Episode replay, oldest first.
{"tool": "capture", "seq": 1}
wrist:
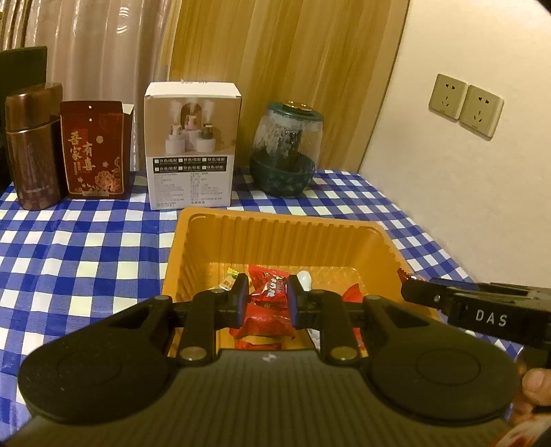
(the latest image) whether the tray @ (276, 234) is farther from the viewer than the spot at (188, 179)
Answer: no
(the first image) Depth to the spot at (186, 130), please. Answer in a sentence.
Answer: The camera depth at the spot at (186, 130) is 0.325 m.
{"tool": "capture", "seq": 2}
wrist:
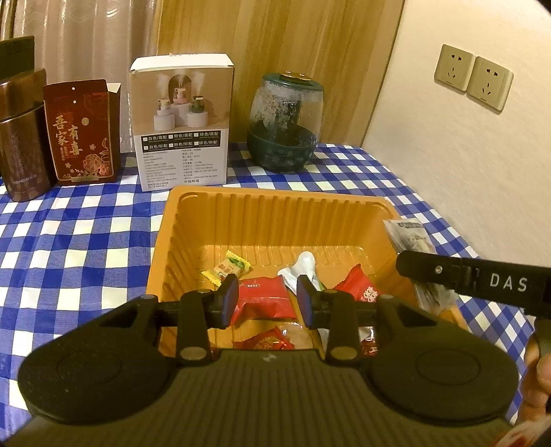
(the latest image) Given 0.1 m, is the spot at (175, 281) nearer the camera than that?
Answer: no
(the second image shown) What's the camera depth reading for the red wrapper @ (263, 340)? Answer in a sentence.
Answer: The distance from the camera to the red wrapper @ (263, 340) is 0.198 m.
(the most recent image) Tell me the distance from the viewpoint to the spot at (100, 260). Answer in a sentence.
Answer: The camera sees the spot at (100, 260) at a depth of 0.244 m.
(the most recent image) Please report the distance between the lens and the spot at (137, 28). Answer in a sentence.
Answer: The spot at (137, 28) is at a depth of 0.819 m.
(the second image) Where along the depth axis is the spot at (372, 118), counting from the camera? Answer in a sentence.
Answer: The camera sees the spot at (372, 118) at a depth of 0.596 m.
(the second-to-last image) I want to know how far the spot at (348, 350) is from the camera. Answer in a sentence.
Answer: From the look of it, the spot at (348, 350) is 0.061 m from the camera.
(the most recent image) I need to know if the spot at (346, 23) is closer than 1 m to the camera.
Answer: yes
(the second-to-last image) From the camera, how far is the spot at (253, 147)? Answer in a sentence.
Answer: The camera depth at the spot at (253, 147) is 0.471 m.
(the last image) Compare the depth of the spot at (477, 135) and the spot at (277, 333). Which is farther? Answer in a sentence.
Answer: Comparing the spot at (477, 135) with the spot at (277, 333), the object at greater depth is the spot at (477, 135).
